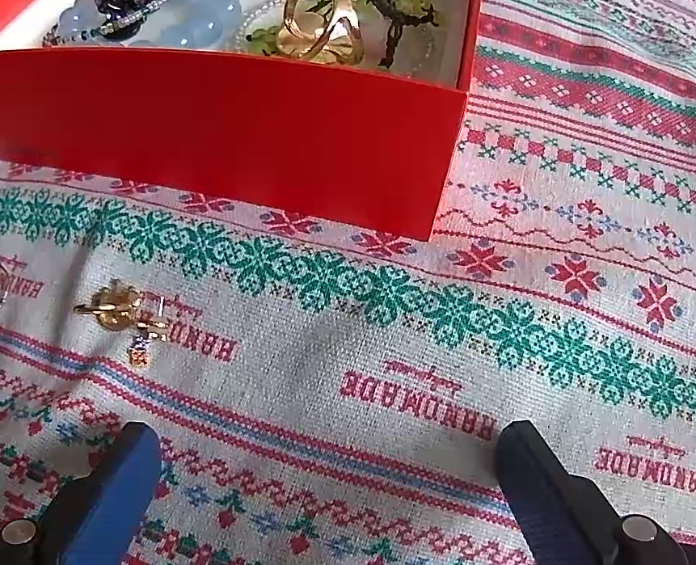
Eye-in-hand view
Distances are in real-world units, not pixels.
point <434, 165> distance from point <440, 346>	46 mm
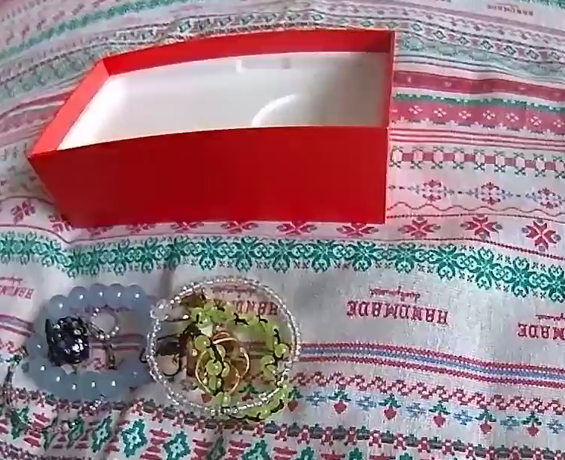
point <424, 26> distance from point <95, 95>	237 mm
